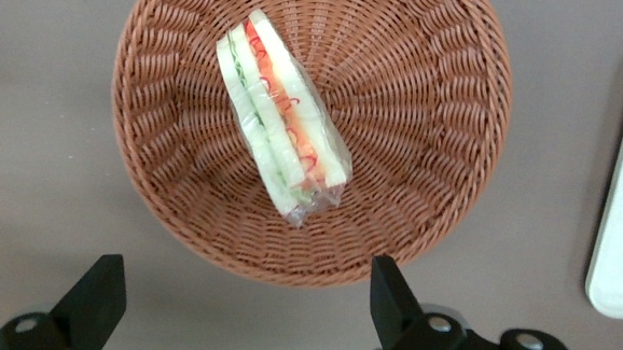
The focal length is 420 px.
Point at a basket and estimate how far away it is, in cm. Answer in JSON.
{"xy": [419, 80], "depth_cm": 33.9}
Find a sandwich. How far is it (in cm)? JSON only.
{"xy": [281, 120], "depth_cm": 25.9}
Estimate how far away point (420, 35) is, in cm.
33.1
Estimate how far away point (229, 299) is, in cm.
41.6
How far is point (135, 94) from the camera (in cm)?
31.4
